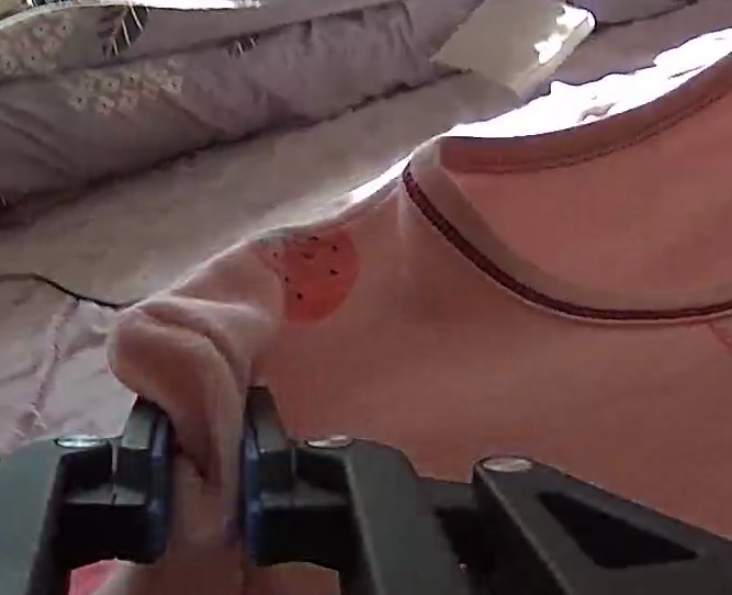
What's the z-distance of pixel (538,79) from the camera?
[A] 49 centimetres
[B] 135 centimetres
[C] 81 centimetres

[C]

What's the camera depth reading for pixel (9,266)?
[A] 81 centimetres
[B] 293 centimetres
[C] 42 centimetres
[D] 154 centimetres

[A]

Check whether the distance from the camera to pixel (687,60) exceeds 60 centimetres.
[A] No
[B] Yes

[B]

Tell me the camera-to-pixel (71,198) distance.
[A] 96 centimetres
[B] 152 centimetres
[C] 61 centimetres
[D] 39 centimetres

[A]

